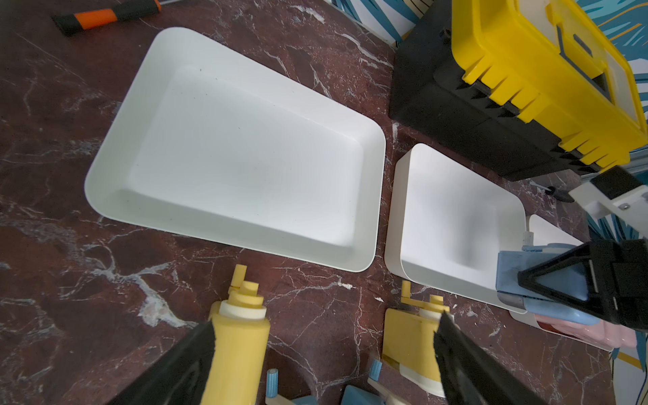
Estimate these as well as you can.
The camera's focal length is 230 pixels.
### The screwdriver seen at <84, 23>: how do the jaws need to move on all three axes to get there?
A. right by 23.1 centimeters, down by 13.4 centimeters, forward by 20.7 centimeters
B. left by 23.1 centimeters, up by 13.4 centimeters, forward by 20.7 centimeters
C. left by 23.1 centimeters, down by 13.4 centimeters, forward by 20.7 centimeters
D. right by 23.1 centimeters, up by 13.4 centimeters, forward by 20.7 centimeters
B. left by 23.1 centimeters, up by 13.4 centimeters, forward by 20.7 centimeters

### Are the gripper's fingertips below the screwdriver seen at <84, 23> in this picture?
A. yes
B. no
A. yes

